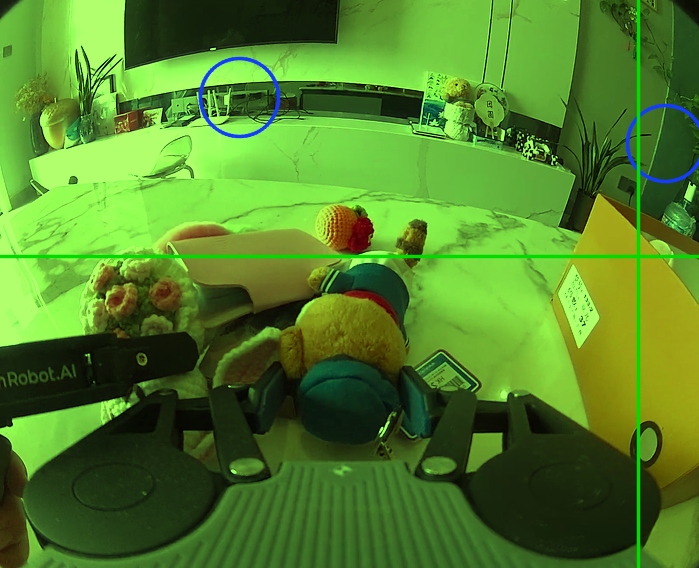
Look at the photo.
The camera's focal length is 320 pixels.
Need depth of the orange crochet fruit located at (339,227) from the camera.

0.291 m

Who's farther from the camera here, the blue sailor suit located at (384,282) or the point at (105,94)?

the point at (105,94)

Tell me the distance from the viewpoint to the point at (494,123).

1.276 m

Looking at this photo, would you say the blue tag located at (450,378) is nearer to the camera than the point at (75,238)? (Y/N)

Y

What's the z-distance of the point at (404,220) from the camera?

0.376 m

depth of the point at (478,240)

0.354 m

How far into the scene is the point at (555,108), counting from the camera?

1.233 m

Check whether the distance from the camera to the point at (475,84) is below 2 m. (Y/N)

Y

